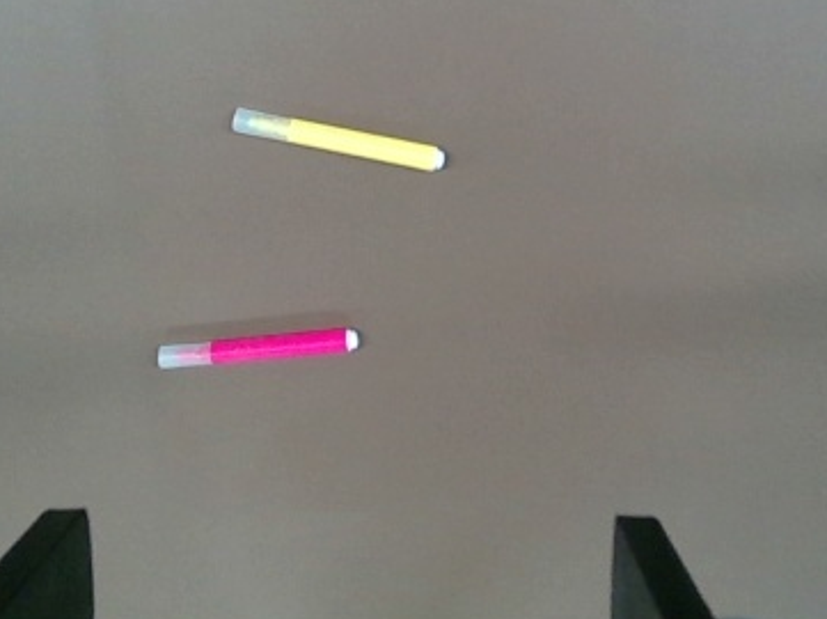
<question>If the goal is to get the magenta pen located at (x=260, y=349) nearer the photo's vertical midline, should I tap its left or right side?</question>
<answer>left</answer>
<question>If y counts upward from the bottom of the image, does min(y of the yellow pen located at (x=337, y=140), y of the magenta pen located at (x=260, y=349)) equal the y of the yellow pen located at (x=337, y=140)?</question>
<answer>no</answer>
